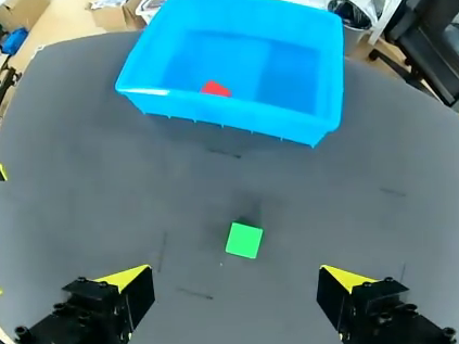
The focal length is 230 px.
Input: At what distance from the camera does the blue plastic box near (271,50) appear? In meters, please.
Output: About 0.27 m.
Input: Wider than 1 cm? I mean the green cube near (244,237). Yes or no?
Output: Yes.
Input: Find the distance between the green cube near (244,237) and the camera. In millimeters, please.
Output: About 211 mm.
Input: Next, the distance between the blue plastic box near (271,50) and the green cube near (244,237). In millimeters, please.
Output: About 242 mm.
